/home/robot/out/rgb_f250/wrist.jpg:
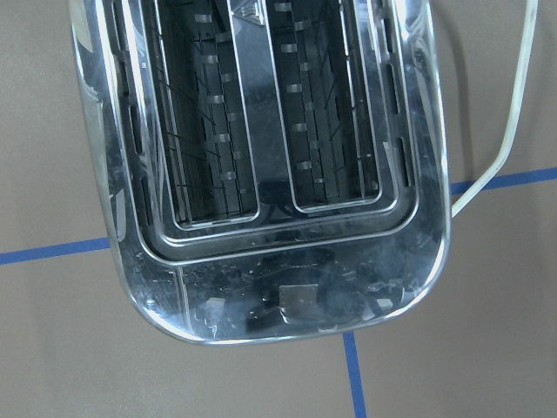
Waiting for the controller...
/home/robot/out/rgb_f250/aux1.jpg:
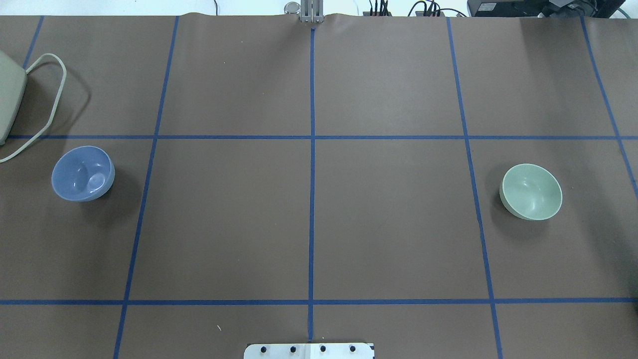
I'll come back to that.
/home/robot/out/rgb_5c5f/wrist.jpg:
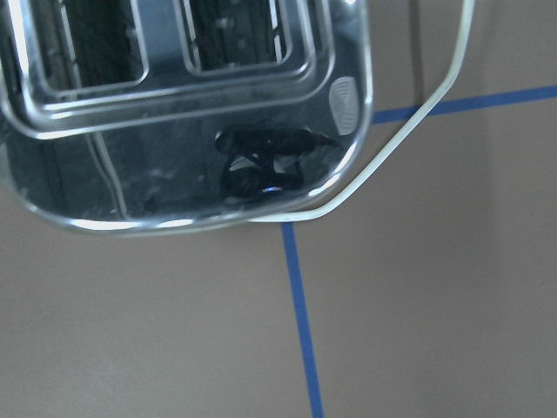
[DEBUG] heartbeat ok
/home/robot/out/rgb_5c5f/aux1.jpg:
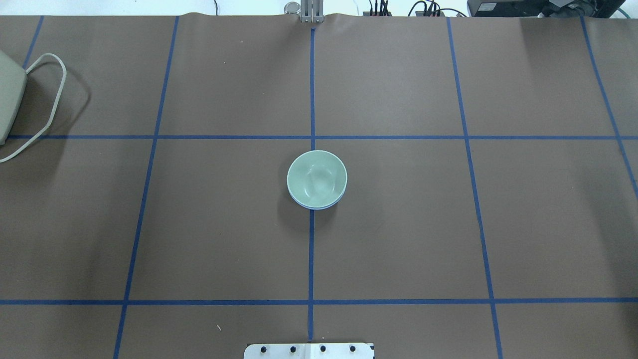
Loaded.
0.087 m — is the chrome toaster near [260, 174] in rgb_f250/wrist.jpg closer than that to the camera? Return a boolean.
False
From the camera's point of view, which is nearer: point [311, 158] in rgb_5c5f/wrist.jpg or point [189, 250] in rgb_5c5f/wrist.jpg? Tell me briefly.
Point [311, 158] in rgb_5c5f/wrist.jpg, by the look of it.
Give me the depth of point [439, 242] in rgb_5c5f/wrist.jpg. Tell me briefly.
Around 0.344 m.
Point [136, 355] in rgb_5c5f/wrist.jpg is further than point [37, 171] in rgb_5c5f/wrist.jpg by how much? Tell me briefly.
Estimated 0.199 m.
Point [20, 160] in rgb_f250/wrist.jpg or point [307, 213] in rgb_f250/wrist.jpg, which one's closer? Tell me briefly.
Point [307, 213] in rgb_f250/wrist.jpg.
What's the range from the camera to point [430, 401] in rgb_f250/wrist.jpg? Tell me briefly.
Its depth is about 0.361 m.
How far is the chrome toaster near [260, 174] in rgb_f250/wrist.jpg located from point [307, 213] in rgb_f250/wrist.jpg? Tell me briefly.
Looks like 0.027 m.
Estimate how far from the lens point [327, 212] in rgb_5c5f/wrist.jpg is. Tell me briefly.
The depth is 0.339 m.
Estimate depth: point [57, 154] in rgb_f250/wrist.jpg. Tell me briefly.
Roughly 0.362 m.
